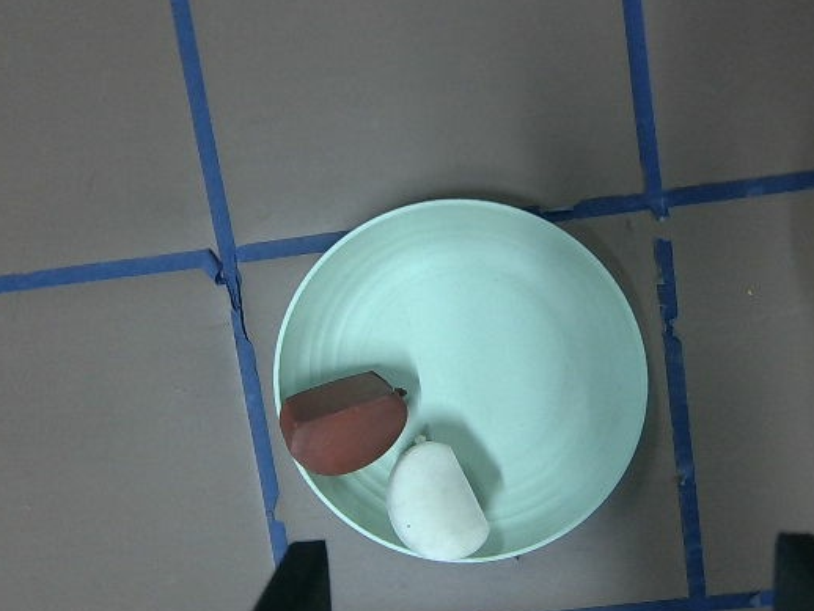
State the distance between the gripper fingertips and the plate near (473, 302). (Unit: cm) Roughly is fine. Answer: Around 25 cm, I'd say.
